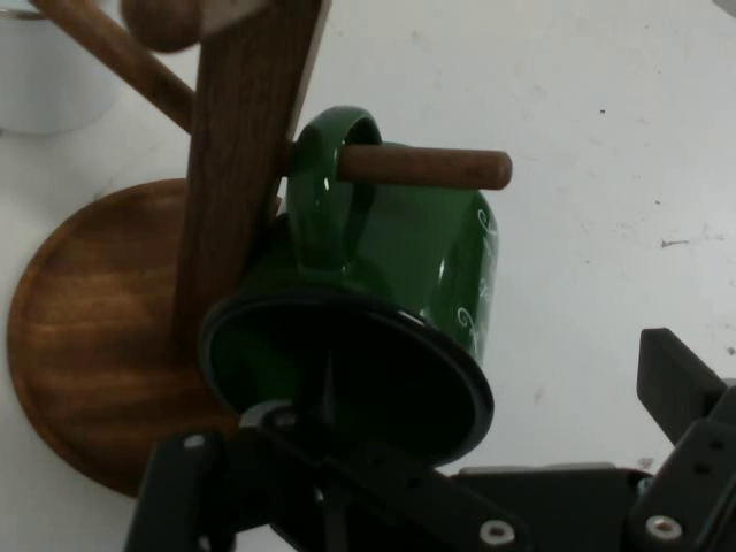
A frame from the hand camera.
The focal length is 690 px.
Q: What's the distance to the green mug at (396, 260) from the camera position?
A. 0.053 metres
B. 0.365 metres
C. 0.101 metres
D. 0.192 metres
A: D.
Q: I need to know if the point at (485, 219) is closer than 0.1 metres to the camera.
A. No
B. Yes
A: A.
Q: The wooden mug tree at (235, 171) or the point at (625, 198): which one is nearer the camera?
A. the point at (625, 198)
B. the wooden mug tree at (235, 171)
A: B.
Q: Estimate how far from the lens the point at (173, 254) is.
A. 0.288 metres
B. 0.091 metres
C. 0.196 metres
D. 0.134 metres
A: A.
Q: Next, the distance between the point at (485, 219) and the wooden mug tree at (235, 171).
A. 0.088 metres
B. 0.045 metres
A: A.
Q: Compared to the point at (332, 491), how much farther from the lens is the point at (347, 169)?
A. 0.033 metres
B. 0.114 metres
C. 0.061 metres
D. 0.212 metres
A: C.
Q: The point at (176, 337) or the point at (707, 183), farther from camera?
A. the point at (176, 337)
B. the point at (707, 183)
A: B.
